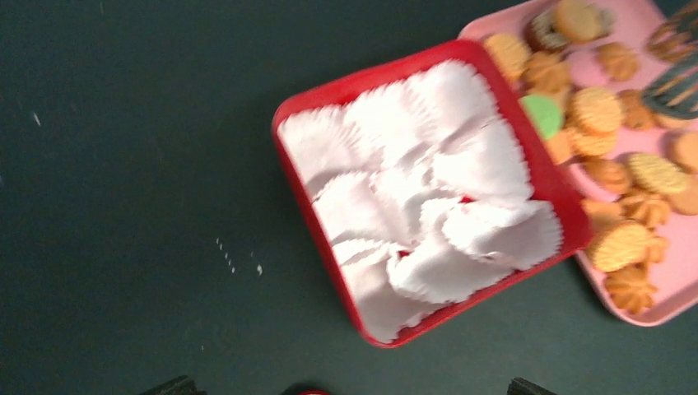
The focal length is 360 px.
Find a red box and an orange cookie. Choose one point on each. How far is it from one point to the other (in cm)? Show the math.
Red box: pixel (340, 90), depth ≈ 27.6 cm
Orange cookie: pixel (509, 53), depth ≈ 33.3 cm
Offset across the image ≈ 16.5 cm
Depth offset = 33.3 - 27.6 = 5.7 cm
Straight-line distance = √(offset across the image² + depth offset²) = √(16.5² + 5.7²) = 17.5 cm
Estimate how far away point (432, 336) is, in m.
0.28
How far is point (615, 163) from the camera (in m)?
0.30
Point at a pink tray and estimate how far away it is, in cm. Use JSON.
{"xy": [677, 271], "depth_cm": 30.4}
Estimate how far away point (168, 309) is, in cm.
26.6
